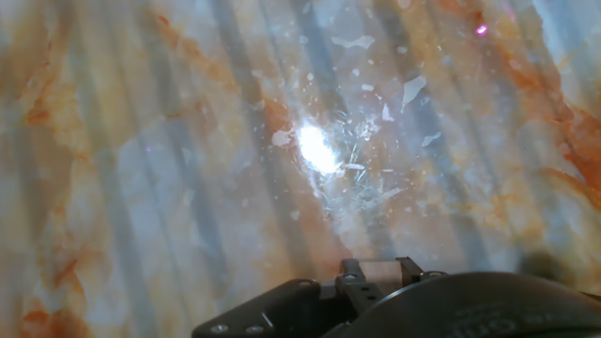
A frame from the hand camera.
- What's the range from the camera to pixel [21, 175]? In meters, please.
- Close to 0.246 meters.
- From this vantage point, how far off is pixel [200, 235]? In meters, please.
- It's 0.237 meters away.
- Depth reading at pixel [509, 229]? In meters, please.
- Roughly 0.228 meters from the viewpoint.
- Distance from pixel [374, 211] to pixel [200, 235]? In meters, please.
- The distance is about 0.097 meters.
- Would you say pixel [44, 149] sits under 0.4 meters away from the camera? Reply YES or NO.
- YES
- please estimate depth for pixel [252, 193]
In meters, please.
- Depth: 0.238 meters.
- From the viewpoint of this shot, is pixel [371, 135] under 0.1 meters away? Reply YES or NO.
- NO
- Find the depth of pixel [374, 211]. In meters, please.
- Maybe 0.233 meters.
